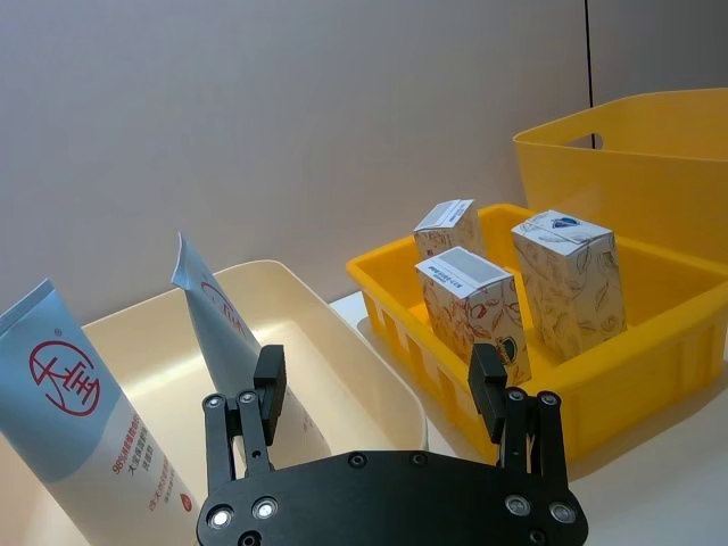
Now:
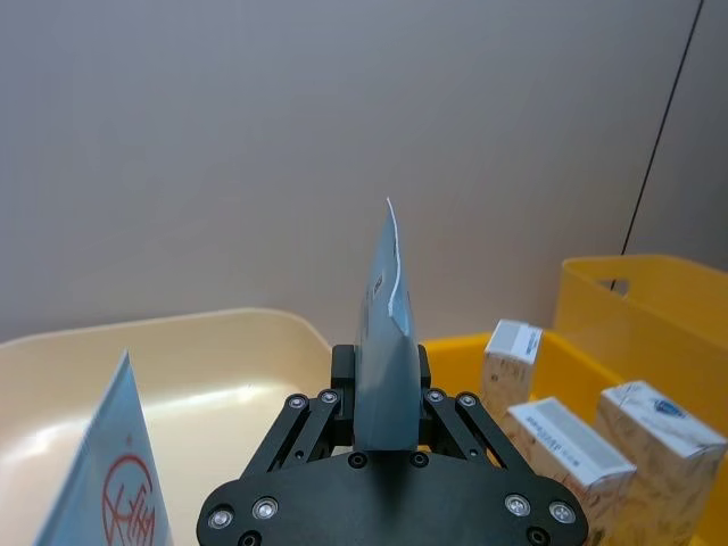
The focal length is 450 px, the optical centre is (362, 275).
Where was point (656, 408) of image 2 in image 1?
[554, 226]
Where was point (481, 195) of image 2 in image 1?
[407, 101]
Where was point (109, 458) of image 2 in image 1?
[36, 339]
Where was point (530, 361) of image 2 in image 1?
[451, 225]
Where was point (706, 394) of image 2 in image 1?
[647, 206]
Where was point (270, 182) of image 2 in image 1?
[205, 154]
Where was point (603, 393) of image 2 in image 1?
[513, 230]
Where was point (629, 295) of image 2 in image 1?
[605, 146]
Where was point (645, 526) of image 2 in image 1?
[573, 332]
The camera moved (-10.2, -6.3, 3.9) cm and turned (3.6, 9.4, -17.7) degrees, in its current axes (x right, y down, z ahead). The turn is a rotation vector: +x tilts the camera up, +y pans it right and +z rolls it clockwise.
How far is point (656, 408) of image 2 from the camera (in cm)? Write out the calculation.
Match in image 1: (554, 226)
Lens distortion: small
Corrected for the turn = (554, 226) rotated by (-3.6, -9.4, 17.7) degrees = (474, 302)
Parallax in x = 474 - 656 = -182 px
Pixels from centre = 474 - 362 = 112 px
Depth = (focal length · move right - pixels from centre · move ahead) / parallax = (450 · (-10.2) - 112 · 3.9) / (-182) = (-4590 - 436.8) / (-182) = -5026.8 / (-182) = 27.6 cm
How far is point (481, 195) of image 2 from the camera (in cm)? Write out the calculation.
Match in image 1: (407, 101)
Lens distortion: small
Corrected for the turn = (407, 101) rotated by (-3.6, -9.4, 17.7) degrees = (379, 144)
Parallax in x = 379 - 481 = -102 px
Pixels from centre = 379 - 362 = 17 px
Depth = (focal length · move right - pixels from centre · move ahead) / parallax = (450 · (-10.2) - 17 · 3.9) / (-102) = (-4590 - 66.3) / (-102) = -4656.3 / (-102) = 45.6 cm
